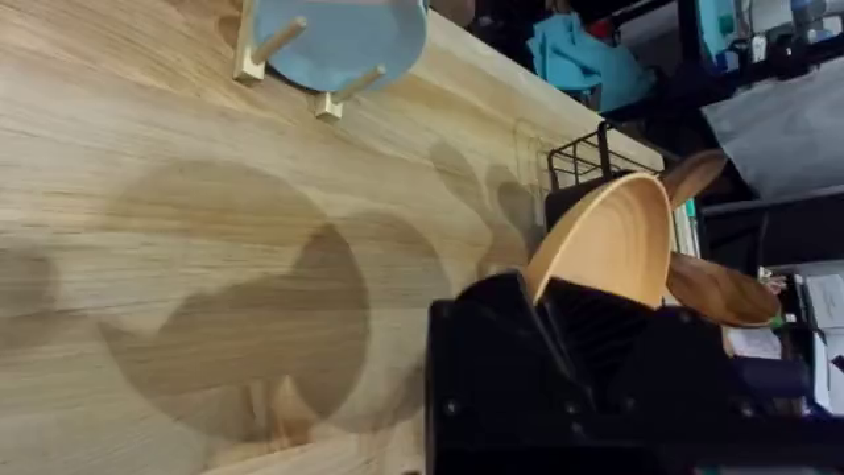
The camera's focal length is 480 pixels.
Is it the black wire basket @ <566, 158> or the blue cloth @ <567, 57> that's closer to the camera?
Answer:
black wire basket
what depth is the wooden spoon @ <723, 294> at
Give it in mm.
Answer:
414
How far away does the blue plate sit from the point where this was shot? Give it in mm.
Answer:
323
